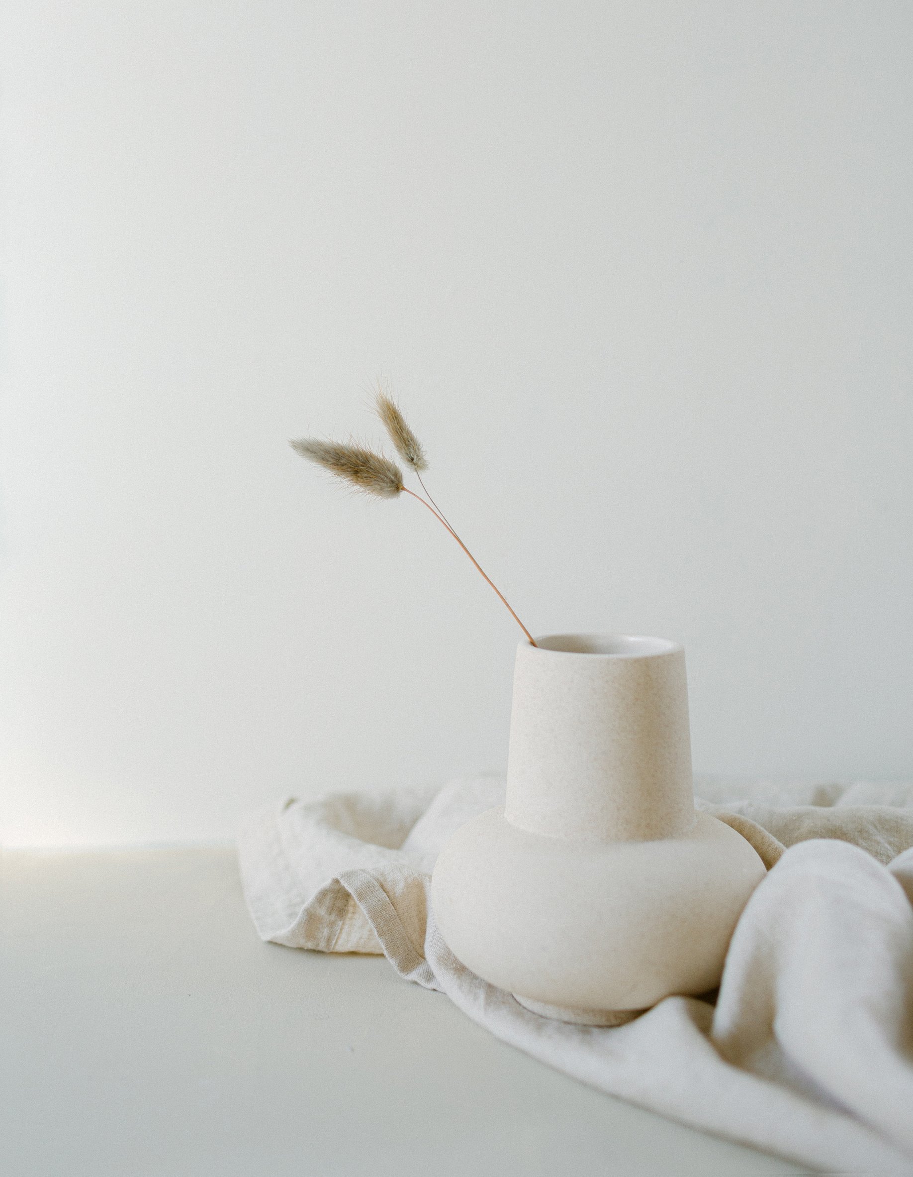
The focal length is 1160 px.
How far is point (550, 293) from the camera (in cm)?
61.5
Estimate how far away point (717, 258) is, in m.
0.611
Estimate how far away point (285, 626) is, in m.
0.633
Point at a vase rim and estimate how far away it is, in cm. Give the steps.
Position in the image: (601, 645)
Edge pixels: (520, 644), (682, 646)
Size in pixels = √((682 − 520)² + (646 − 644)²) = 162 px
True size ≈ 6.1 cm
Distance = focal length × true size / size in pixels = 1160 × 6.1 / 162 = 43.7 cm
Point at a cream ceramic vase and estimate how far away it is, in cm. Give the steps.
Position in the image: (594, 843)
Edge pixels: (587, 1023), (608, 638)
Size in pixels = √((608 − 587)² + (1023 − 638)²) = 386 px
True size ≈ 13.2 cm
Distance = focal length × true size / size in pixels = 1160 × 13.2 / 386 = 39.7 cm
